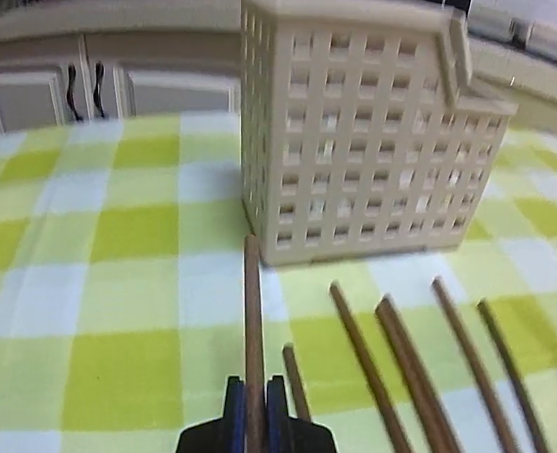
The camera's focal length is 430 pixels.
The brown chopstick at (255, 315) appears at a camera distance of 14.8 cm.
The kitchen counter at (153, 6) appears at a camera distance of 58.6 cm.
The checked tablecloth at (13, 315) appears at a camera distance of 20.9 cm.
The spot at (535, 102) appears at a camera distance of 50.8 cm.
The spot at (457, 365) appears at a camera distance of 20.5 cm.
